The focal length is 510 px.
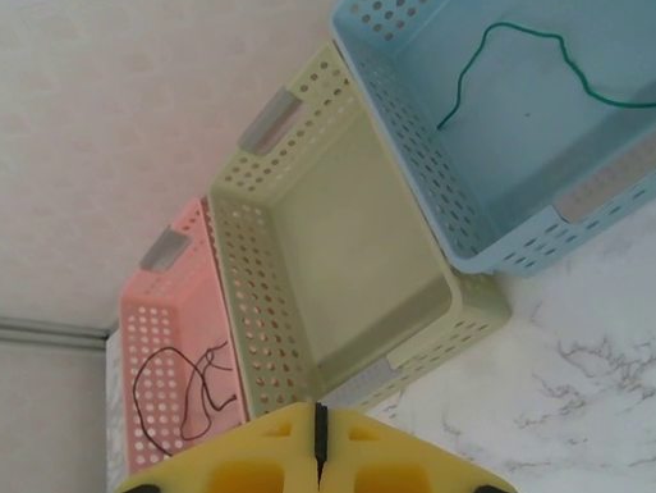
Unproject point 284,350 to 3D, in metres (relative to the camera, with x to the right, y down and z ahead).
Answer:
(-0.040, 0.096, 0.467)

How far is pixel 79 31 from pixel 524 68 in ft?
1.24

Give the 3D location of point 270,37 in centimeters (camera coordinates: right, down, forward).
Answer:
(-5.7, -20.7, 49.6)

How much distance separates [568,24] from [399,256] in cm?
21.6

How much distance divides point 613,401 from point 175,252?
0.49 metres

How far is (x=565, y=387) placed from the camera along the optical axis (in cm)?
32.0

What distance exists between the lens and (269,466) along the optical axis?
71 millimetres

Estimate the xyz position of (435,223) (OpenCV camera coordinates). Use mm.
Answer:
(66, -14, 313)

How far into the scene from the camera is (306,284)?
51.4cm

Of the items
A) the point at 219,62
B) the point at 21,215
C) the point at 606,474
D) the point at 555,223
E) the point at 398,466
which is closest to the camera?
the point at 398,466

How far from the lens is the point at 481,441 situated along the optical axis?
351 mm

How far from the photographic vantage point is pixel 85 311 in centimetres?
84.4

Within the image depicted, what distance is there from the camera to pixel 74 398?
841 mm

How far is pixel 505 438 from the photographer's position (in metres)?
0.34

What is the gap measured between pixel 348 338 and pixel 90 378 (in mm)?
624

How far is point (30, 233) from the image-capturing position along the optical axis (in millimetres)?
642

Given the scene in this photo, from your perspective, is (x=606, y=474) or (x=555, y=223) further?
(x=606, y=474)

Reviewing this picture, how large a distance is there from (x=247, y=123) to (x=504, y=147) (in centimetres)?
31.0

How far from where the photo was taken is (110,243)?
0.70m

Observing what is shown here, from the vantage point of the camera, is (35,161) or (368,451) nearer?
(368,451)

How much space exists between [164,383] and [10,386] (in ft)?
1.15

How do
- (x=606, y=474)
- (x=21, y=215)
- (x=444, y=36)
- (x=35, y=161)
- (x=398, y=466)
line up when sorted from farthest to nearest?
(x=21, y=215) > (x=35, y=161) > (x=444, y=36) > (x=606, y=474) > (x=398, y=466)

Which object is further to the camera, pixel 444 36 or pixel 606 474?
pixel 444 36
